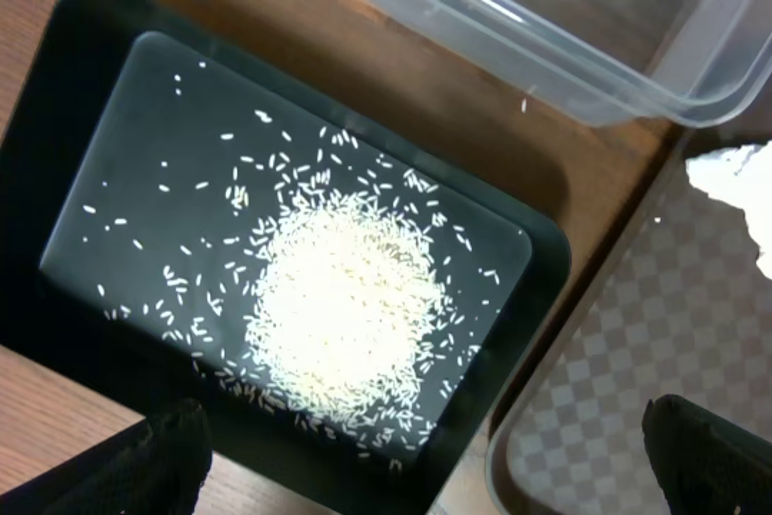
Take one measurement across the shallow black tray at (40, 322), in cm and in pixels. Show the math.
Actual size: about 27.5 cm
Opposite edges: (4, 138), (502, 387)
Size in the image = sqrt((502 - 4)^2 + (387 - 138)^2) = 557 px
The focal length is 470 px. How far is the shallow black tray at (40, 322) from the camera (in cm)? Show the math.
Depth = focal length * actual size / size in the image = 470 * 27.5 / 557 = 23.2 cm
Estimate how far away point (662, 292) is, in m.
0.265
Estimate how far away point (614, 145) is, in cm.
25.6
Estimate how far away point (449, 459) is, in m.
0.256
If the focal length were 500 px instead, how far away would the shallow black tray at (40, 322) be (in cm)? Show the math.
Depth = focal length * actual size / size in the image = 500 * 27.5 / 557 = 24.7 cm
